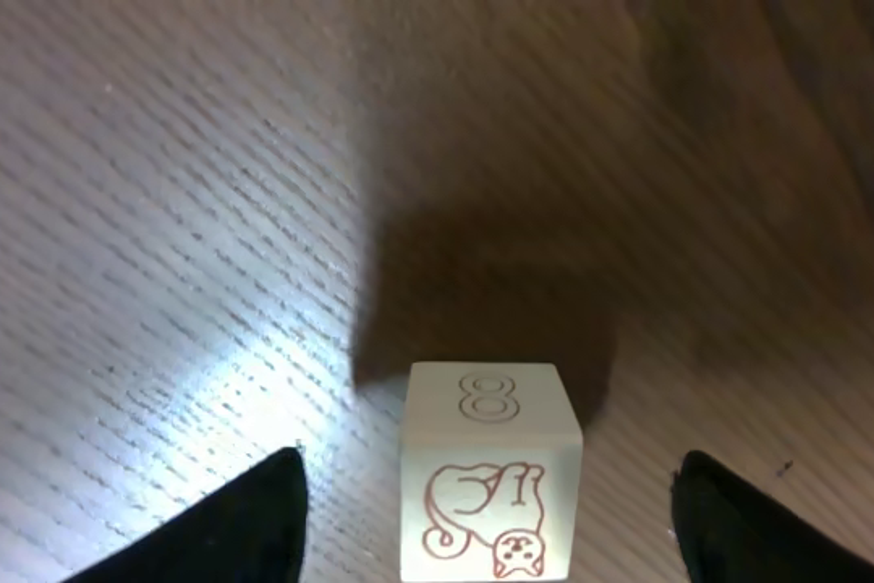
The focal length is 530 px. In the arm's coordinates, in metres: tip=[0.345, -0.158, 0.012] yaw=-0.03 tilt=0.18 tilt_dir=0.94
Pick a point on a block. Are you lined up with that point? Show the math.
Block: pixel (492, 444)
Going straight down, the gripper lands at: (485, 478)
Gap right in the picture ~ 0.000 m
Gap up in the picture ~ 0.013 m
Picture right, in the arm's axes = (cos(yaw), sin(yaw)) = (cos(-0.03), sin(-0.03)) = (1.000, -0.030)
Picture up, in the arm's axes = (-sin(yaw), cos(yaw)) = (0.030, 1.000)
Move = gap right * picture right + gap up * picture up = 0.000 * (1.000, -0.030) + 0.013 * (0.030, 1.000) = (0.000, 0.013) m
New position = tip + move = (0.345, -0.158) + (0.000, 0.013) = (0.345, -0.145) m
Length of the move = sqrt(0.000**2 + 0.013**2) = 0.013 m
Lined up (within 0.02 m)? 0.013 < 0.02, so yes
